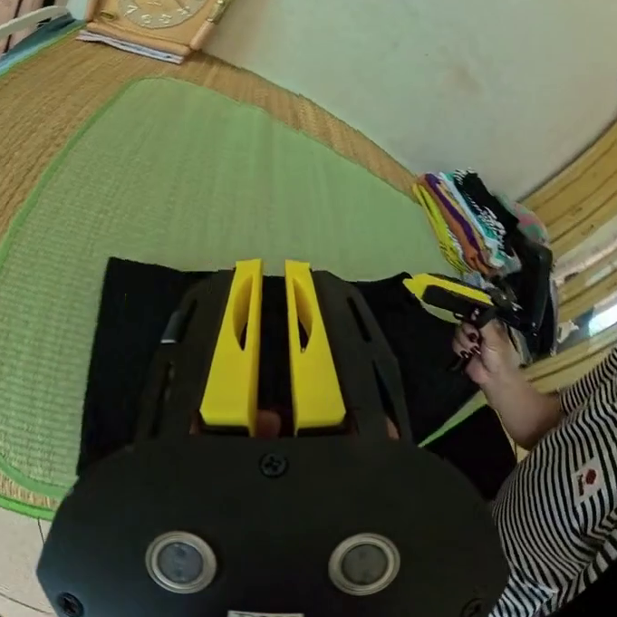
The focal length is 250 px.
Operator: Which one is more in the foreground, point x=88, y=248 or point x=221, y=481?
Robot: point x=221, y=481
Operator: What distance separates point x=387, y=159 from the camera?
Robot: 1.136 m
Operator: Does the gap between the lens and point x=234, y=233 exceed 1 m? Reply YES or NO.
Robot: NO
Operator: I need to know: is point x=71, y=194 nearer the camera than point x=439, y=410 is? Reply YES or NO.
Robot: YES
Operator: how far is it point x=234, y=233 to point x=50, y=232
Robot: 0.300 m
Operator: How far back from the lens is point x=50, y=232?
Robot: 0.215 m
